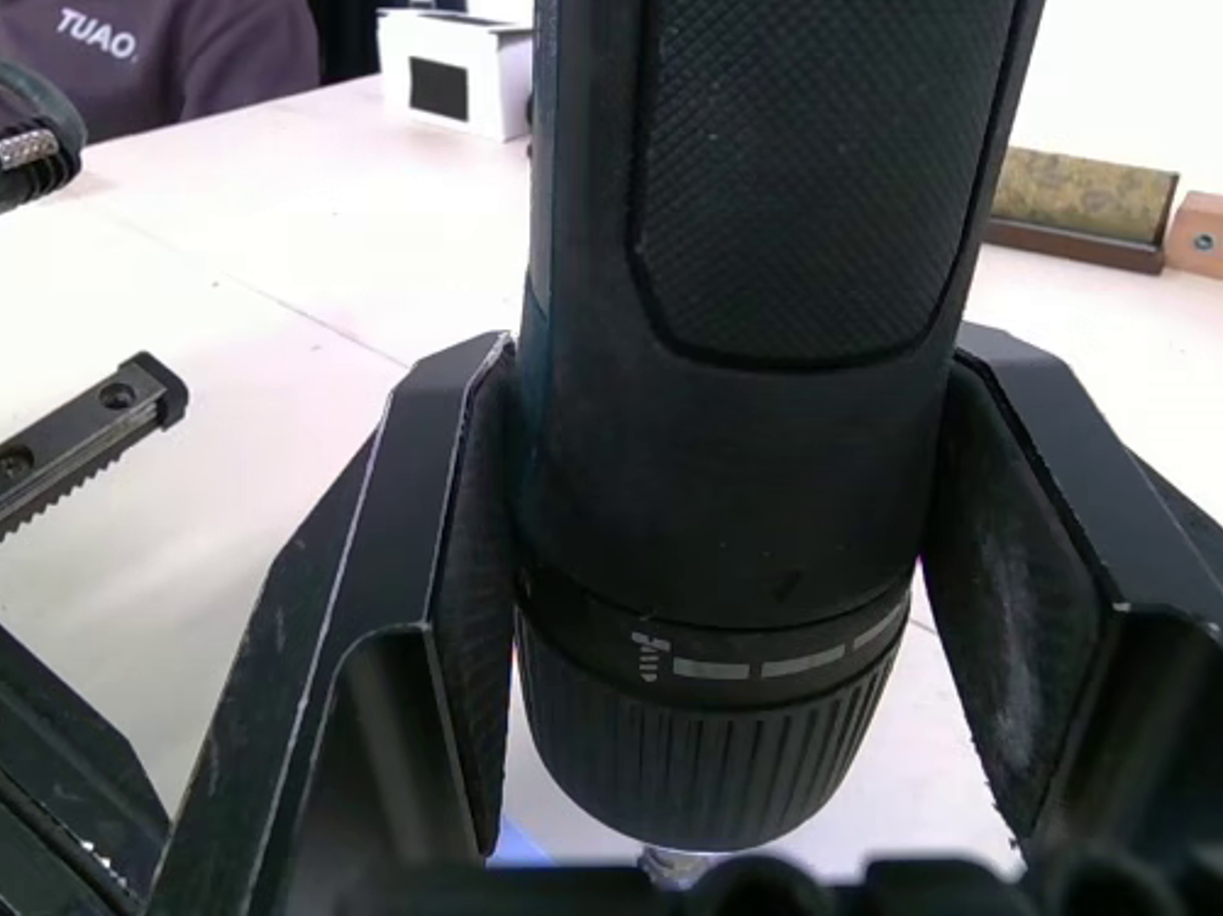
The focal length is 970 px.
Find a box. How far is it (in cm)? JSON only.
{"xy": [457, 72], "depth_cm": 65.7}
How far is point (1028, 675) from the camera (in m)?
0.066
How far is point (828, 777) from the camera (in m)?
0.092
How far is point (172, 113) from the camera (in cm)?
92.6
